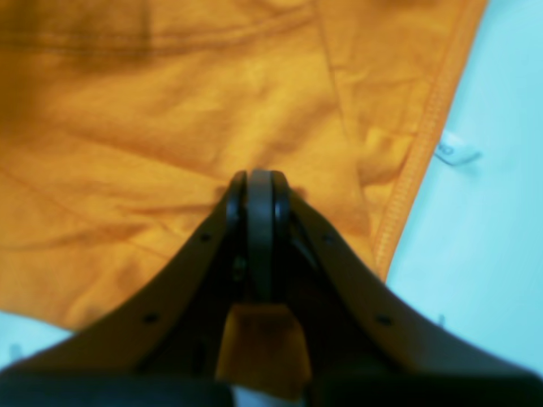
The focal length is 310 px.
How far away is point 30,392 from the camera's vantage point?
3.6 cm

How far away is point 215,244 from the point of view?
0.265 feet

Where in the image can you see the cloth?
(97, 169)

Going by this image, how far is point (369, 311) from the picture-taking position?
0.061 metres

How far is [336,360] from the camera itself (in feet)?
0.225

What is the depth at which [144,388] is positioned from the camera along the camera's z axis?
0.036 meters

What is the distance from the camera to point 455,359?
50 millimetres

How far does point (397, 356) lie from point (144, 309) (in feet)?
0.150

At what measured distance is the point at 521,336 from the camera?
160mm

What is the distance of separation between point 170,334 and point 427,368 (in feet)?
0.139

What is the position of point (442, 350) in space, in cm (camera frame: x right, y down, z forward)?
(2.8, 2.4, 5.2)

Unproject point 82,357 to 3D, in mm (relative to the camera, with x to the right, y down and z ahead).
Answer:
(-29, 24, 47)

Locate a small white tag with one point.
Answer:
[456,151]

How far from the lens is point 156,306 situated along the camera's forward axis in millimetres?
60
